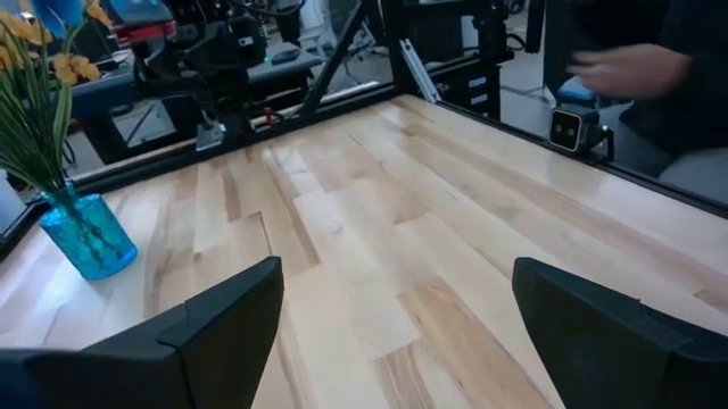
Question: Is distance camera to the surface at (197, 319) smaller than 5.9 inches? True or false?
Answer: True.

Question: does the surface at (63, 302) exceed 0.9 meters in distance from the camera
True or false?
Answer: False.

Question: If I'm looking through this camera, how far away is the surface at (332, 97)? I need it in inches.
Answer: Approx. 32.1 inches.

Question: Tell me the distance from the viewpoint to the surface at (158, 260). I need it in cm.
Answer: Approx. 43.4 centimeters.

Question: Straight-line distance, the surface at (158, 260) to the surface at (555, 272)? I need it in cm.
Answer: Approx. 45.3 centimeters.

